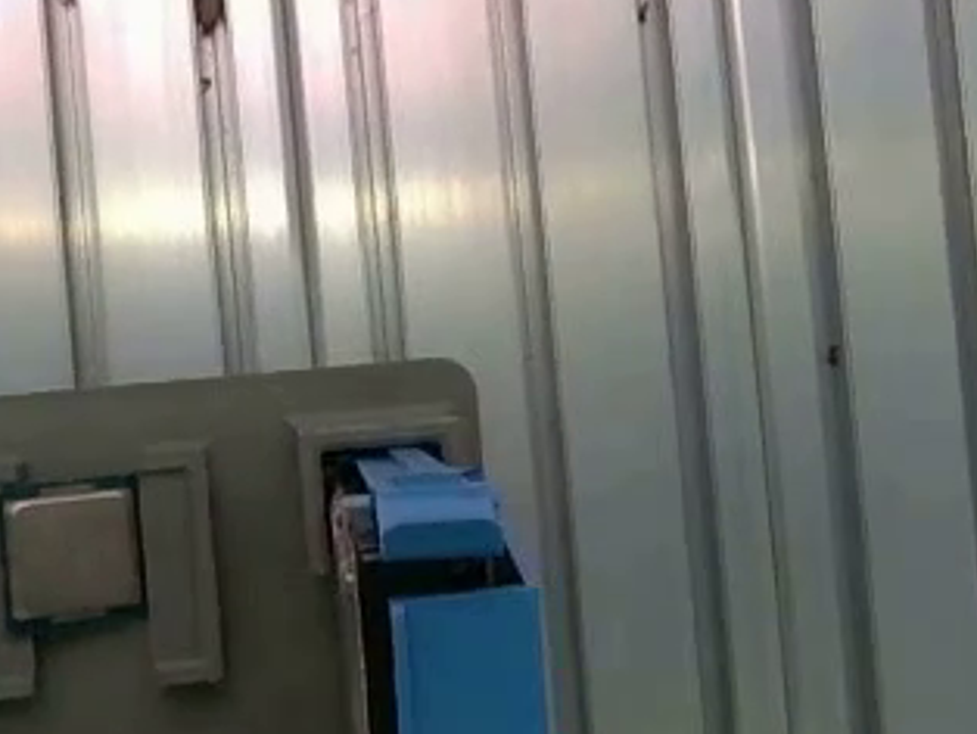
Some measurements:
Q: If the image were mirrored left-to-right, which side would the disk be on relative to the square silver chip at (x=73, y=555), left or right?
A: left
Q: To correct an aim that landed on the square silver chip at (x=73, y=555) when the disk was the target, which way in the image should it move, left or right?
A: right
Q: If this were one lens of a stereo pair, which would show the smaller disparity between left and right images: the square silver chip at (x=73, y=555) or the disk?
A: the square silver chip
